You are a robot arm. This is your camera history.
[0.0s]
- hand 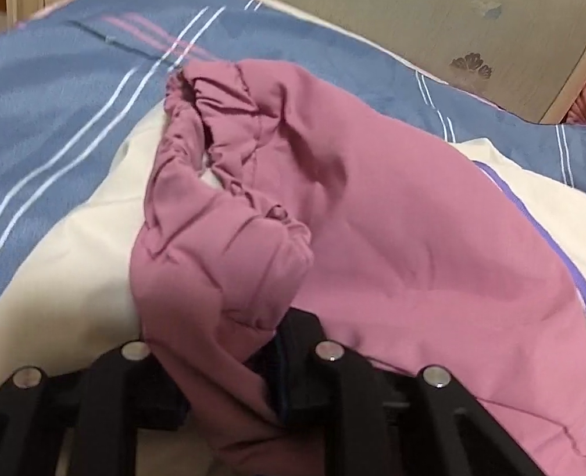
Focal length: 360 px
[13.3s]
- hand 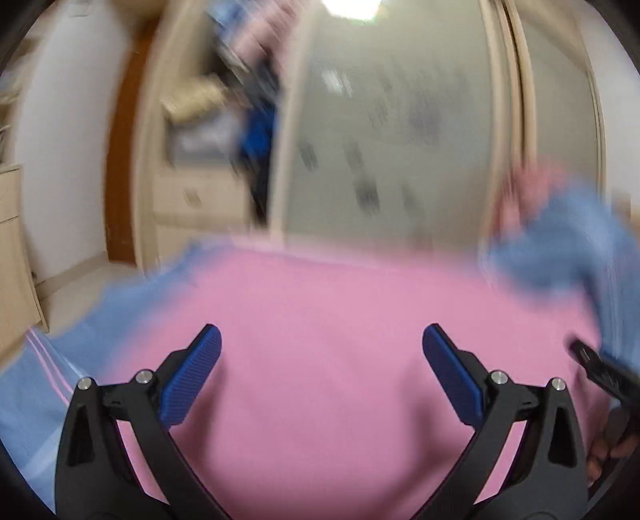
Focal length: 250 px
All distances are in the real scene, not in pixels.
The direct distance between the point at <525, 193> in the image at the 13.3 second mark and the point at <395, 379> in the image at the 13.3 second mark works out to 83cm.
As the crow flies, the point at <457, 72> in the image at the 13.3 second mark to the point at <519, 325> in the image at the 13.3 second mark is 95cm.
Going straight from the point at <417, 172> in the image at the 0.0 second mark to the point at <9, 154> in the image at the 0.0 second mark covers 23cm.
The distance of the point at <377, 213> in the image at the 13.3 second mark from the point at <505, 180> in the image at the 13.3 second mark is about 56cm.
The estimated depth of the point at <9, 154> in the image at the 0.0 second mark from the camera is 17cm.
